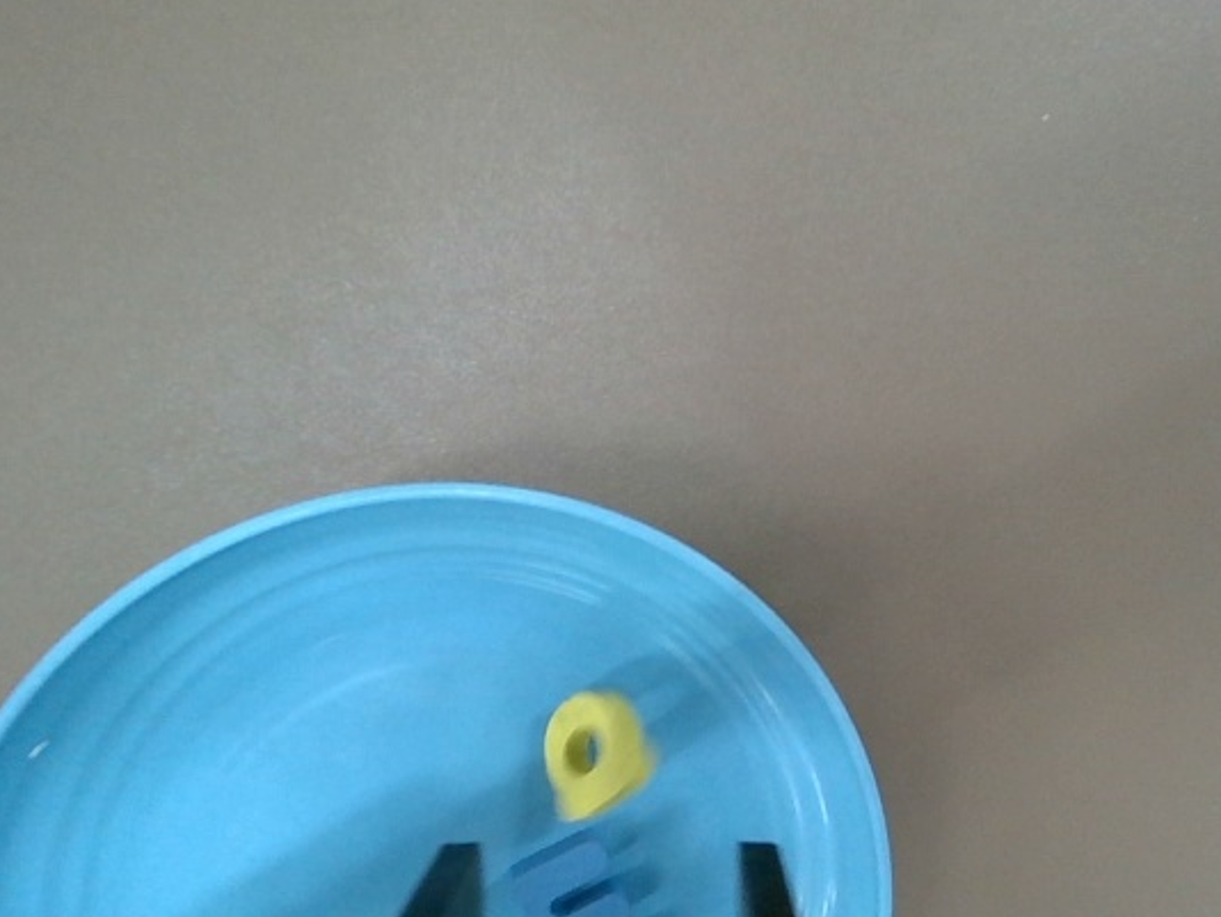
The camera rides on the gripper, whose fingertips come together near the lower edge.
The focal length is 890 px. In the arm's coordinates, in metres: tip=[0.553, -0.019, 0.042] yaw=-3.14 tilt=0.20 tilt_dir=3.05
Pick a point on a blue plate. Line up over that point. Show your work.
Blue plate: pixel (216, 790)
Spot straight below the gripper: (586, 818)
Offset right in the image ~ -0.079 m
Offset up in the image ~ 0.011 m
Image right, in the arm's axes = (cos(yaw), sin(yaw)) = (cos(-3.14), sin(-3.14)) = (-1.000, -0.002)
Image up, in the arm's axes = (-sin(yaw), cos(yaw)) = (0.002, -1.000)
Move = offset right * image right + offset up * image up = -0.079 * (-1.000, -0.002) + 0.011 * (0.002, -1.000) = (0.079, -0.011) m
Goal = tip + move = (0.553, -0.019) + (0.079, -0.011) = (0.632, -0.030) m
Distance to move = sqrt(0.079**2 + (-0.011)**2) = 0.080 m
Already lined up (within 0.02 m)? 0.080 >= 0.02, so no
